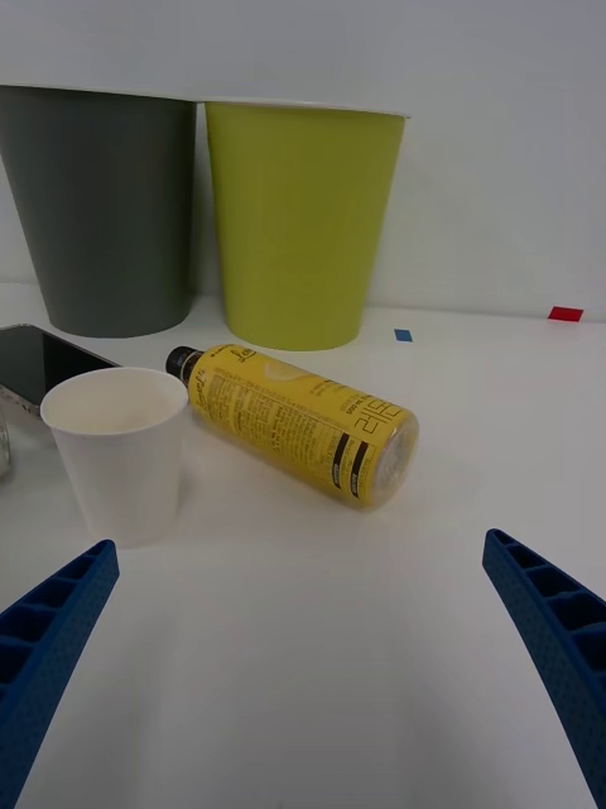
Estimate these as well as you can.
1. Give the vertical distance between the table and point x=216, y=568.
0.0 inches
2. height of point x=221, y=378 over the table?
2.1 inches
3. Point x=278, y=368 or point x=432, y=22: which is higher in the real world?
Point x=432, y=22
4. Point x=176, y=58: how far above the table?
10.5 inches
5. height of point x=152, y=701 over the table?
0.0 inches
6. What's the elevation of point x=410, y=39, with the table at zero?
11.9 inches
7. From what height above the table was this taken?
8.5 inches
